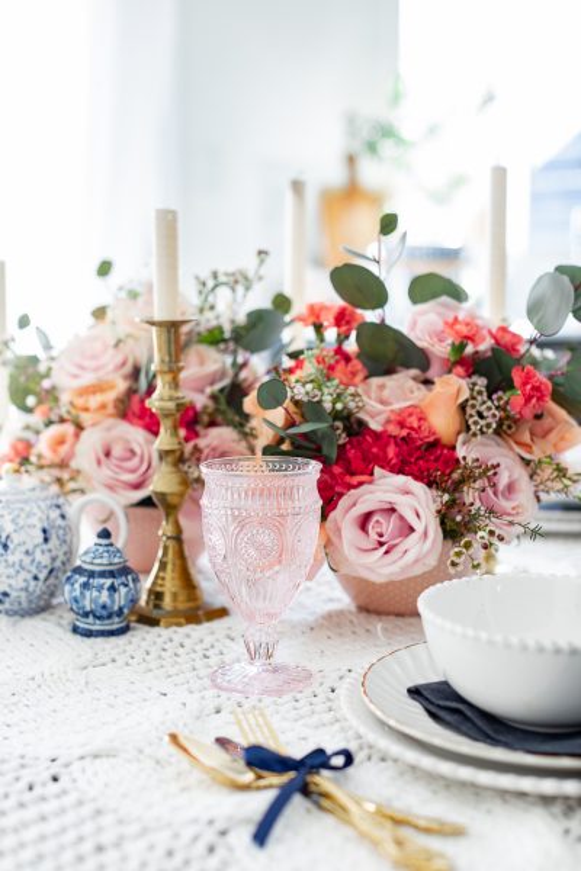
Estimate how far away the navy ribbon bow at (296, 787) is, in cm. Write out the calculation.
Edge pixels: (243, 759), (354, 759)
Real span ≈ 7.0 cm
Apparent span = 354 - 243 = 111 px
Focal length ≈ 1060 px
Depth = focal length · real span / apparent span = 1060 · 7.0 / 111 = 66.8 cm
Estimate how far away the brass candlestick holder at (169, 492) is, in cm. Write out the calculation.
Edge pixels: (179, 318), (179, 627)
Real span ≈ 32.3 cm
Apparent span = 627 - 318 = 309 px
Depth = focal length · real span / apparent span = 1060 · 32.3 / 309 = 110.8 cm
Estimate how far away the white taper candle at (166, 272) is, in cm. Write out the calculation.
Edge pixels: (164, 208), (167, 321)
Real span ≈ 11.6 cm
Apparent span = √((167 - 164)² + (321 - 208)²) = 113 px
Depth = focal length · real span / apparent span = 1060 · 11.6 / 113 = 108.8 cm
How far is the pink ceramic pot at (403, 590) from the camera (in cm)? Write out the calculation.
Edge pixels: (337, 580), (451, 548)
Real span ≈ 12.1 cm
Apparent span = √((451 - 337)² + (580 - 548)²) = 118 px
Depth = focal length · real span / apparent span = 1060 · 12.1 / 118 = 108.7 cm
